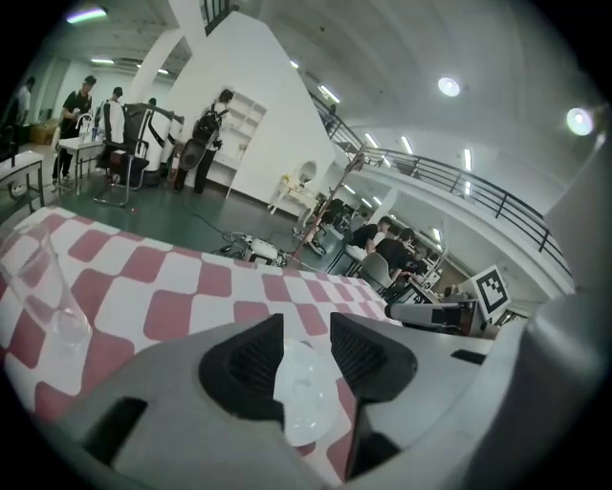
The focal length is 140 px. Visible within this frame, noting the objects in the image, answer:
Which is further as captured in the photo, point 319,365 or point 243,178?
point 243,178

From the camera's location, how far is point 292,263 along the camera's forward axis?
191.0cm

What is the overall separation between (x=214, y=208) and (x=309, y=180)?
247.1 cm

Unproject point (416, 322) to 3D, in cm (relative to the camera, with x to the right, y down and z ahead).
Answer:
(15.5, 11.1, 15.9)

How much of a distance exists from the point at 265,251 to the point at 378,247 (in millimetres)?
1329

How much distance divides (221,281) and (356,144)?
23.002 ft

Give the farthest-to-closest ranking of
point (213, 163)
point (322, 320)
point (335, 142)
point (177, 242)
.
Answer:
point (335, 142) → point (213, 163) → point (177, 242) → point (322, 320)

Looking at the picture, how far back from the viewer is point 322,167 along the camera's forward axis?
361.8 centimetres

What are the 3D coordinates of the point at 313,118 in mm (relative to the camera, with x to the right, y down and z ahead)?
(168, -2907, 2705)

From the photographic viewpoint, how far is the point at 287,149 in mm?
2941

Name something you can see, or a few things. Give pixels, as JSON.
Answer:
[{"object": "clear glass", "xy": [55, 300]}]

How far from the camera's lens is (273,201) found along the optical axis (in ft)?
11.70

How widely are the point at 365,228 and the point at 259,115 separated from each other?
2.97 metres

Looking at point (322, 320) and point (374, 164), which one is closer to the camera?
point (322, 320)

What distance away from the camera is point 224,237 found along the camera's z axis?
1.59 m

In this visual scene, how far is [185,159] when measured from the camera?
1458mm

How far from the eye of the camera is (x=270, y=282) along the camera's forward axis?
1.104 feet

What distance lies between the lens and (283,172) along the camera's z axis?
3.24m
